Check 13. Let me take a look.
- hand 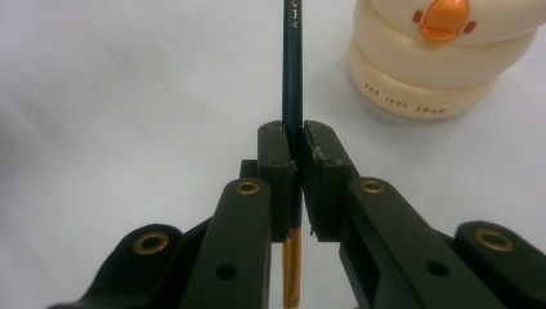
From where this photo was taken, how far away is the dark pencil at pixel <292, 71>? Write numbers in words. Four inches
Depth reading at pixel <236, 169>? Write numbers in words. Eight inches
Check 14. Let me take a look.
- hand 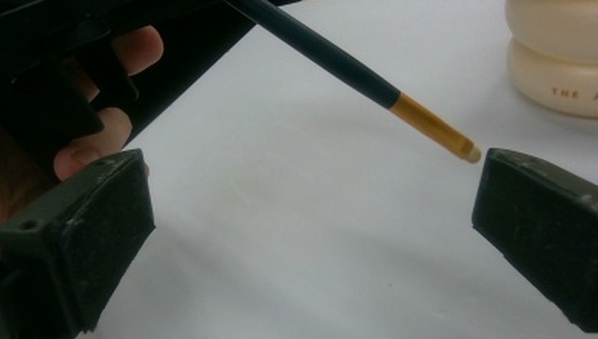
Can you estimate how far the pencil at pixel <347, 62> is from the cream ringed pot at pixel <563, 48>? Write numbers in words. Five inches
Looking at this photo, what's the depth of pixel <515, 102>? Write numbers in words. Eight inches
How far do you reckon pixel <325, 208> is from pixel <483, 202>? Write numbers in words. Five inches
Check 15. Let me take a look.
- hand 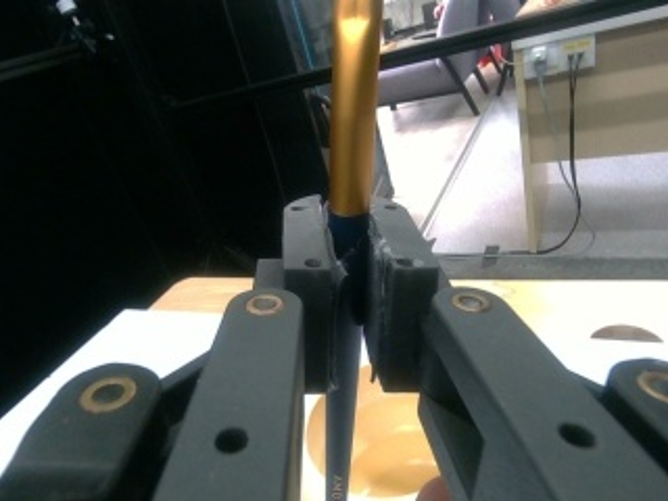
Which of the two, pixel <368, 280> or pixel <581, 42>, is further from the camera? Pixel <581, 42>
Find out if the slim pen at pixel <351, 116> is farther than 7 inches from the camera No
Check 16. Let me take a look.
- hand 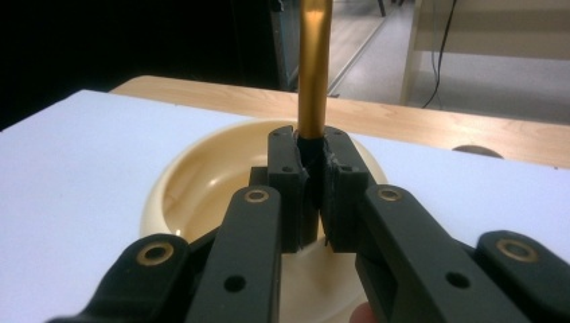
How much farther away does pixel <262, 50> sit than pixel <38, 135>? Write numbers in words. Forty-one inches
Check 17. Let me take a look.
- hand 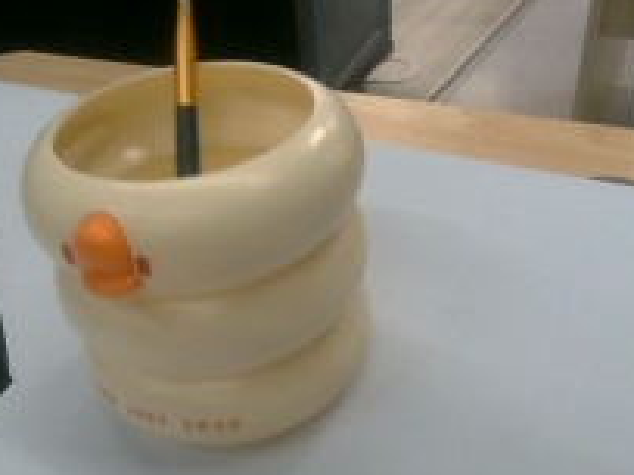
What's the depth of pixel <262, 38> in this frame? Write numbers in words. Sixty inches
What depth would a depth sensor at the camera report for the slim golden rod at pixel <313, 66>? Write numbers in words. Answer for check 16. Four inches
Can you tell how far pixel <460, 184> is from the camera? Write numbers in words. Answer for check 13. Seven inches
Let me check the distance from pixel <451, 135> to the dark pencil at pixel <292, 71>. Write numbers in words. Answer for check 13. Six inches
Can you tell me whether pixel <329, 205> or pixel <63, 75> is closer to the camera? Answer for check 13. Pixel <329, 205>
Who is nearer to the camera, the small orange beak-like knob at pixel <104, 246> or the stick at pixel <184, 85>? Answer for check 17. The small orange beak-like knob
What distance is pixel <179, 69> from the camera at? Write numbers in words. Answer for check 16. Fifty-five inches
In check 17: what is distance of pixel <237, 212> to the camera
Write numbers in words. Seven inches
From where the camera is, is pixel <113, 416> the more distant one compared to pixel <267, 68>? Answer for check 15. No
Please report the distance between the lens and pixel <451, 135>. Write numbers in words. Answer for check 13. Eight inches
